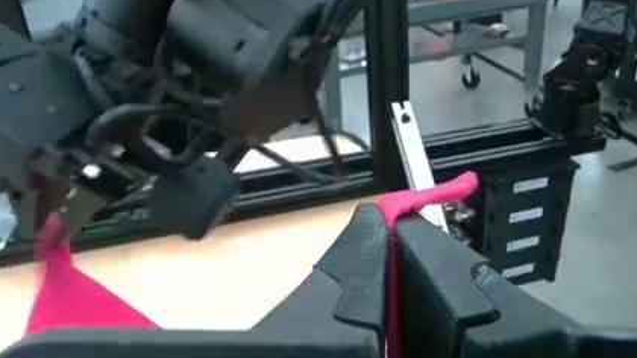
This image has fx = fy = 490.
Query: For point (628, 213) and point (524, 269), whose distance to the camera is larger?
Result: Point (628, 213).
Query: For point (433, 125) and point (439, 172), whose distance to the camera is larger?
Result: Point (433, 125).
Query: Is point (549, 249) more than 100 cm from where the picture was taken?
Result: No.
Query: Point (554, 191) — depth?
Result: 61.0 cm.
Query: Tell me the distance from the camera to point (307, 190).
Result: 57.3 cm.
Query: Measure how far point (439, 172) and point (307, 190) are from each other.
Result: 15.3 cm.
Query: Calculate the distance from point (549, 249) to point (524, 269).
Result: 4.3 cm.
